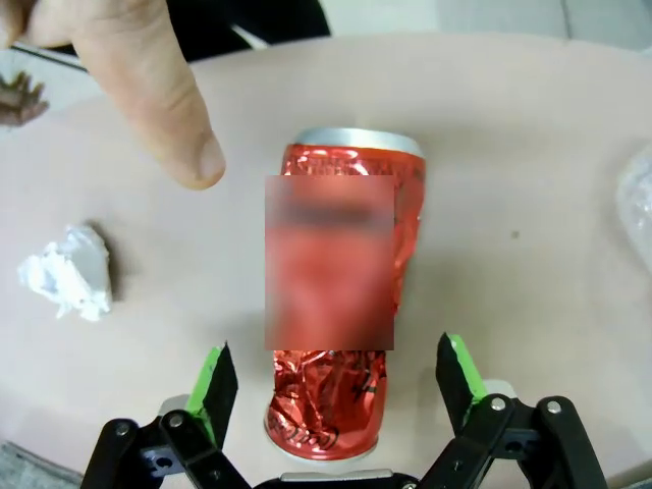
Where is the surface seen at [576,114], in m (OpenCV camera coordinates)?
(0.121, -0.066, 0.139)

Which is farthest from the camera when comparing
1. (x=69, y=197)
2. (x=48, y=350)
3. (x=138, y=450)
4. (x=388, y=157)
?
(x=48, y=350)

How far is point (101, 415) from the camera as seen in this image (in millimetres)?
210

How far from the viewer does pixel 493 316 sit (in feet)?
0.52

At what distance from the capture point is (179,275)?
0.599ft

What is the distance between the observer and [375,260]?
4.78 inches

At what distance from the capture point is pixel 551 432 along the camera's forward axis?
76 mm

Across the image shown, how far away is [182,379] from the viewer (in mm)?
192

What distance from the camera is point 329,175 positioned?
0.12 metres

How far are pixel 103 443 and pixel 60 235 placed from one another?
167 millimetres

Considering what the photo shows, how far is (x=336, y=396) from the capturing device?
5.04 inches

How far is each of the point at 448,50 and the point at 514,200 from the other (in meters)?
0.07

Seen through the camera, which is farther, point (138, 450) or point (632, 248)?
point (632, 248)

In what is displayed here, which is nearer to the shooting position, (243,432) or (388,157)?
(388,157)

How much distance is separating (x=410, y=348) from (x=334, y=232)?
7.9cm

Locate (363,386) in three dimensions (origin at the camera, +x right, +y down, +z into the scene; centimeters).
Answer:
(1.5, 4.8, 13.1)

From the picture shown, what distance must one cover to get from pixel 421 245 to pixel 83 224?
0.616 ft

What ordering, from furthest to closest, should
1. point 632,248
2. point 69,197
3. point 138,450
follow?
point 69,197 > point 632,248 > point 138,450

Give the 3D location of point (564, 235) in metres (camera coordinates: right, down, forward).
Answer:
(0.113, -0.009, 0.149)

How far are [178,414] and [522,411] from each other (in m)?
0.10

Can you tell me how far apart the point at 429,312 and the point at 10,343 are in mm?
313

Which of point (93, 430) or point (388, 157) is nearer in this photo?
point (388, 157)

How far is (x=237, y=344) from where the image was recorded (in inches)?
7.18
